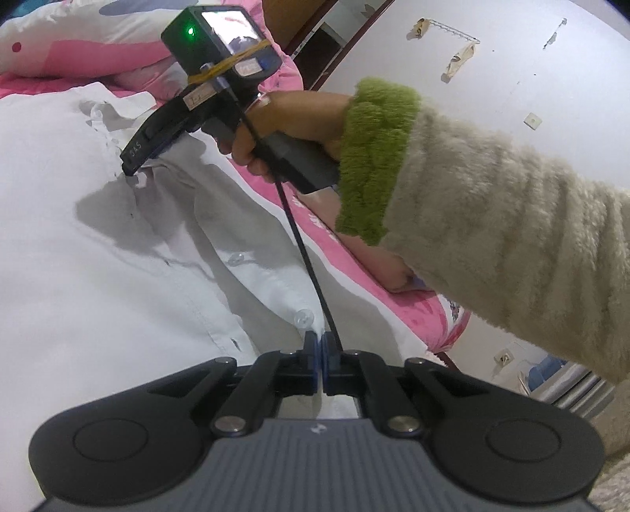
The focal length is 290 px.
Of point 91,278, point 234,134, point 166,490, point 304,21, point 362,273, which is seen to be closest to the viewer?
point 166,490

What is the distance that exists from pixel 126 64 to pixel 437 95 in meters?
1.814

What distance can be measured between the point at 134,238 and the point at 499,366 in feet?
5.977

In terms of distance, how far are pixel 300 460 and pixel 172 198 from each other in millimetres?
268

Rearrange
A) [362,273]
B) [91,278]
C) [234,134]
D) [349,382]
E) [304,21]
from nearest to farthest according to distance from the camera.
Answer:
[349,382] → [91,278] → [234,134] → [362,273] → [304,21]

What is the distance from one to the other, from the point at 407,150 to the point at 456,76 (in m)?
1.953

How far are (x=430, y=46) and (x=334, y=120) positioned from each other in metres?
2.162

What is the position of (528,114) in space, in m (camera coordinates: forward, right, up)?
(1.228, 1.252, 0.929)

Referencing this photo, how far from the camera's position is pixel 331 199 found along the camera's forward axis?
0.474 metres

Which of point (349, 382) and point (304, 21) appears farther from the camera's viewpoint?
point (304, 21)

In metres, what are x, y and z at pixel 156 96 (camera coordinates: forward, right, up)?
(0.471, -0.340, 0.367)

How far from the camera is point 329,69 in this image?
2087 mm

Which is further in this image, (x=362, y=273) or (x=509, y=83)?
(x=509, y=83)

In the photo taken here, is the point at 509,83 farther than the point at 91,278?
Yes

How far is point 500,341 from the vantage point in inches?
56.45

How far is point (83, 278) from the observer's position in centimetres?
14.1

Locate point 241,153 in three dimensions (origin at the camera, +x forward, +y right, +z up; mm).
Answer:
(213, -60, 92)

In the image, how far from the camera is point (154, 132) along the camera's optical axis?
0.177 metres

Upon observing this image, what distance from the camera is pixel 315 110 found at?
18.2 cm

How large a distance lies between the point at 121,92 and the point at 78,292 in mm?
510

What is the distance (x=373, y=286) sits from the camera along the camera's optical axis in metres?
0.403

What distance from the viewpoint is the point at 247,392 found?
0.252ft

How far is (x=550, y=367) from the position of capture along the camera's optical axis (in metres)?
1.110
